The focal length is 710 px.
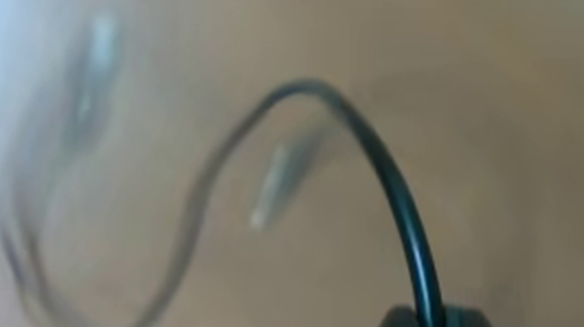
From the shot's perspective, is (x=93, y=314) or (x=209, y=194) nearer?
(x=93, y=314)

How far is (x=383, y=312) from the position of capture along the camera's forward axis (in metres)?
0.44

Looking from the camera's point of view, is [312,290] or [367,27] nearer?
[312,290]

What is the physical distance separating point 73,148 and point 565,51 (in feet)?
1.13

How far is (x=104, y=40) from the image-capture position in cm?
45.8

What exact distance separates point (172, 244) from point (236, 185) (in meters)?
0.05

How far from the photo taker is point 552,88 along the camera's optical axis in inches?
19.75

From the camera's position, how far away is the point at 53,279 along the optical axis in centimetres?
41.8

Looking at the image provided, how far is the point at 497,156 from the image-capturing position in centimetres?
47.9

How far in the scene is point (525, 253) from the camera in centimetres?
46.4

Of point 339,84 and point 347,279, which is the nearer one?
point 347,279

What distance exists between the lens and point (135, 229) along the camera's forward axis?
16.96 inches

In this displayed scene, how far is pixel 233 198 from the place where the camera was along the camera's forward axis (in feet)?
1.46

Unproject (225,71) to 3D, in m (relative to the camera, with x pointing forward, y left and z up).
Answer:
(0.465, 0.040, 0.059)

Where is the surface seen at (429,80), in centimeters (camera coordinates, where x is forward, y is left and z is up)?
(48.7, -9.6, 5.8)

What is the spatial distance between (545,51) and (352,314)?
9.52 inches

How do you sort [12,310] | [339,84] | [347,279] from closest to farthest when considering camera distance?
[12,310] → [347,279] → [339,84]

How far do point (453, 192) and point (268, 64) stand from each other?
147mm

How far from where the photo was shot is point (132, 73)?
1.493 feet

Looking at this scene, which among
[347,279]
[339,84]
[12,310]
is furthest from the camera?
[339,84]

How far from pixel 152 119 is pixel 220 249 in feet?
0.29

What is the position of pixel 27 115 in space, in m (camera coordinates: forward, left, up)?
(0.439, 0.146, 0.029)

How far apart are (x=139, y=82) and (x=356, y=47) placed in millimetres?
140
